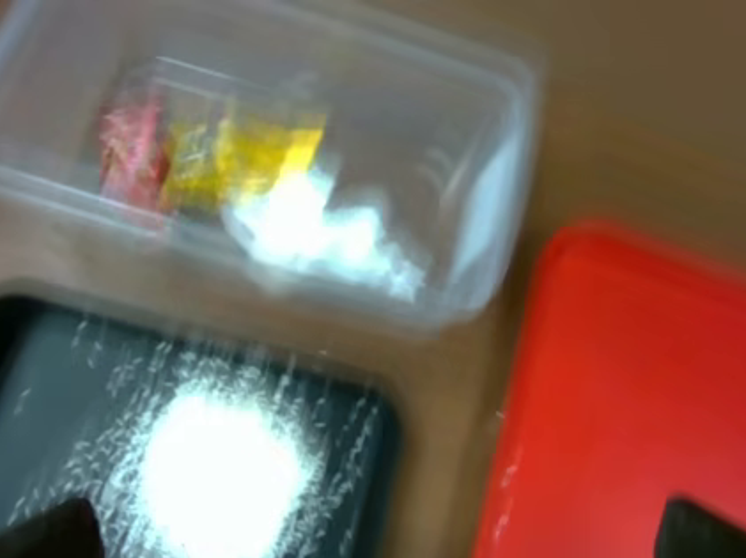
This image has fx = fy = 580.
1. How far should the end effector advance along its axis to be level with the black tray located at (61,387)? Use a full sentence.
The fingertips would draw level with the black tray located at (61,387) after a forward move of 23.8 cm.
2. In the left-right direction, how far is the black tray located at (61,387) from the fingers? Use a full sentence.
Relative to the jaws, the side-to-side position of the black tray located at (61,387) is 20.6 cm left.
